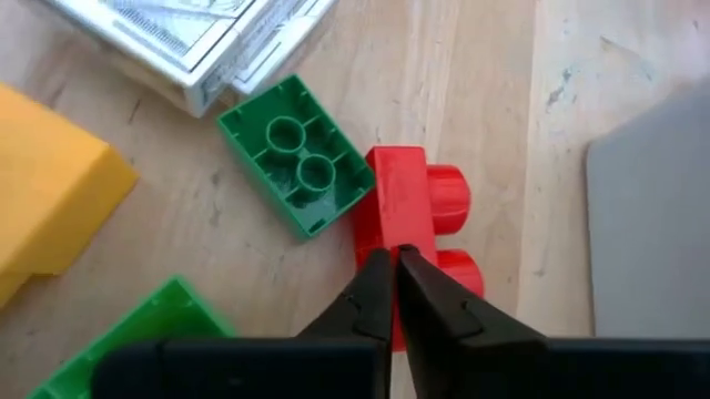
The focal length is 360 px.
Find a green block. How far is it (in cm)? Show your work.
Position in the image: (294, 166)
Edge pixels: (251, 98), (342, 213)
Apparent size = √((342 − 251)² + (213 − 98)²) = 147 px
Physical size ≈ 4.0 cm
Distance from the camera = focal length × physical size ÷ apparent size = 360 × 4.0 ÷ 147 = 9.8 cm
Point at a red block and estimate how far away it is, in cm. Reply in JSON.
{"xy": [427, 205], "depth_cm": 10.2}
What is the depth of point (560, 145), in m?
0.146
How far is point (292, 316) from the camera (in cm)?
10.1
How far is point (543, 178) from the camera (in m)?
0.141
